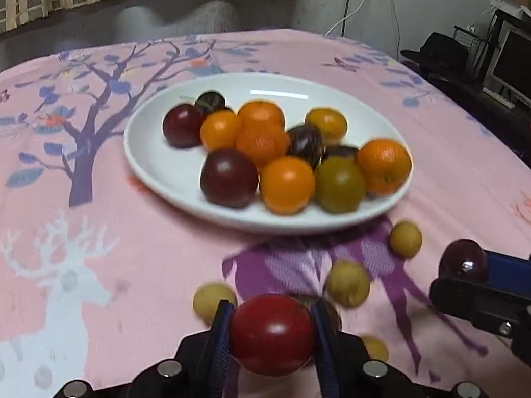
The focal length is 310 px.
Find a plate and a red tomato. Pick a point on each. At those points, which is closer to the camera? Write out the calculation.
Plate: at (172, 174), depth ~ 24.2 cm
Red tomato: at (271, 334), depth ~ 9.8 cm
Compare the depths: 9.8 < 24.2
Closer: red tomato
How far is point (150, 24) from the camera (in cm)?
79.7
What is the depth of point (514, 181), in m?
0.312
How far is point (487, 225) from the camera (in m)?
0.251
